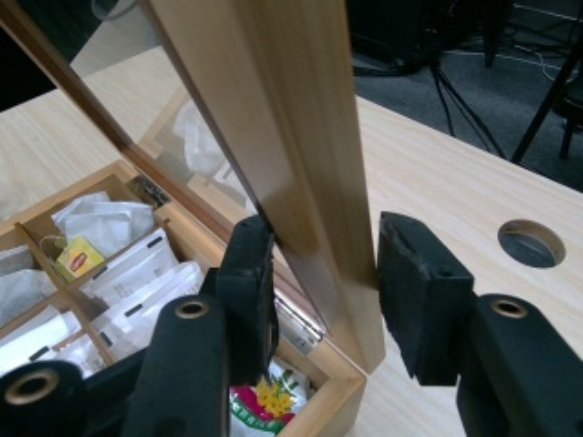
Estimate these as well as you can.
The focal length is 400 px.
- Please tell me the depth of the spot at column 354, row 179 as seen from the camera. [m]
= 0.072
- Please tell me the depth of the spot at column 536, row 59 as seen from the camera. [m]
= 1.753
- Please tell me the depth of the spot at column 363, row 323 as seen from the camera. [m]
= 0.123
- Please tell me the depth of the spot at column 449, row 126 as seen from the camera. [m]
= 1.456
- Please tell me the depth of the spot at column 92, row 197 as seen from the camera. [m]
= 0.268
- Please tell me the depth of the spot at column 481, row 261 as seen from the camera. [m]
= 0.308
